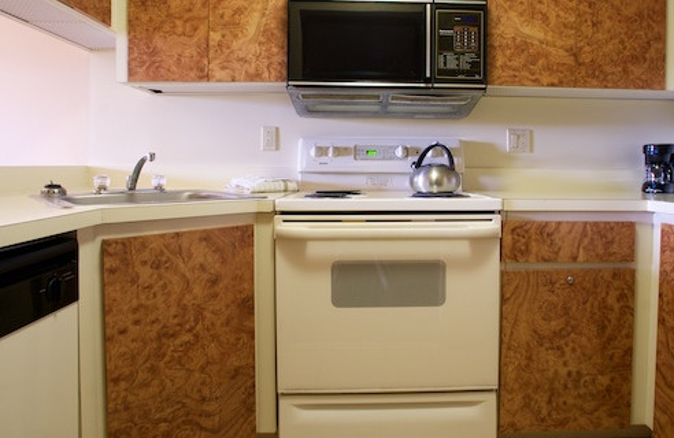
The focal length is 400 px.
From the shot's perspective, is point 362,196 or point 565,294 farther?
point 362,196

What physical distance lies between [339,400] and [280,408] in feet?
0.66

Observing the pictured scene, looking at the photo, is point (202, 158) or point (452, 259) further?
point (202, 158)

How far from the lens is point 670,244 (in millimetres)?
1243

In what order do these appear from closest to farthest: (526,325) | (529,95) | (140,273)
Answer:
1. (140,273)
2. (526,325)
3. (529,95)

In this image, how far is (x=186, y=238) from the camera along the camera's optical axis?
1235mm

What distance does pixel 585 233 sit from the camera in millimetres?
1339

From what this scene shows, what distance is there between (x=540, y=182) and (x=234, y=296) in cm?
142

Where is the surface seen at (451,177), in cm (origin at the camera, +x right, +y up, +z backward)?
(46, 17, -152)

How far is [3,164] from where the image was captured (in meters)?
1.61

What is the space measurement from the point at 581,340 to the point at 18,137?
2.28m

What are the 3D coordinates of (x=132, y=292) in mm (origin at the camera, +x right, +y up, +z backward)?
(-544, -187, -1161)

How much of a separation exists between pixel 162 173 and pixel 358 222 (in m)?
1.03

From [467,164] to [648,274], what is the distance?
2.64 feet

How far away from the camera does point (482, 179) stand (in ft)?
5.89

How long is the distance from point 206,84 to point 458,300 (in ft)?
4.13

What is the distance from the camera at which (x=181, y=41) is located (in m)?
1.53

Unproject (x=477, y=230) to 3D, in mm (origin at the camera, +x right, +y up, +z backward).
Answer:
(473, -31, -1291)

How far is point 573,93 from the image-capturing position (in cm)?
164

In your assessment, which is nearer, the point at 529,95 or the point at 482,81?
the point at 482,81

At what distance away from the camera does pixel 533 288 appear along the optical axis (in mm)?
1361

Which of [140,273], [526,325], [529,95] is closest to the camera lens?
[140,273]

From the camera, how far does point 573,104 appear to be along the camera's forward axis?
5.69 feet
